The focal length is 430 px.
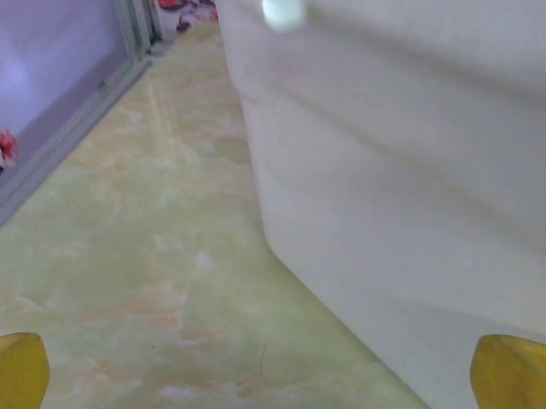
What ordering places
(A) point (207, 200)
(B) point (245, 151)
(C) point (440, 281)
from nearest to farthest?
1. (C) point (440, 281)
2. (A) point (207, 200)
3. (B) point (245, 151)

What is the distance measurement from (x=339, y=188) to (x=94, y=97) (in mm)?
355

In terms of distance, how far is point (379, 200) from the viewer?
12.1cm

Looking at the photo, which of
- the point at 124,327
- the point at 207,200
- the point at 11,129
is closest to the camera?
the point at 124,327

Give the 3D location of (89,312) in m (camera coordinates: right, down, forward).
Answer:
(-0.093, 0.055, 0.211)

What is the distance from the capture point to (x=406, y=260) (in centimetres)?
12.8

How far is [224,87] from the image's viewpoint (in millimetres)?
364

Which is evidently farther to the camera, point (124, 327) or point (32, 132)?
point (32, 132)

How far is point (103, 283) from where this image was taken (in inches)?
8.80

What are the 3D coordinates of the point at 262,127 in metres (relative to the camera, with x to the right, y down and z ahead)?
(-0.004, -0.027, 0.150)

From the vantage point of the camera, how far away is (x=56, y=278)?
226 mm

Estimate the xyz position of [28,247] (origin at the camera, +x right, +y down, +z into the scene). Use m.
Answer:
(-0.143, 0.025, 0.242)

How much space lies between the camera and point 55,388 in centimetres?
18.5

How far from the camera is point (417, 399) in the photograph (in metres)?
0.180

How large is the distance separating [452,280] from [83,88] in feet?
1.341

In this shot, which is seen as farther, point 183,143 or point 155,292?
point 183,143

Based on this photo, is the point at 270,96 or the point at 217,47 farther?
the point at 217,47

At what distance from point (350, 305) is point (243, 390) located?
5.8 cm

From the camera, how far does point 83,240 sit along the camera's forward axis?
245 millimetres

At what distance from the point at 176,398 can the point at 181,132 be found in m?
0.196

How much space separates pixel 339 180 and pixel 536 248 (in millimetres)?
57

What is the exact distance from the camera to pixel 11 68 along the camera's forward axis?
33.4 centimetres

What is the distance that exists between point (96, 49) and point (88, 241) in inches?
10.69
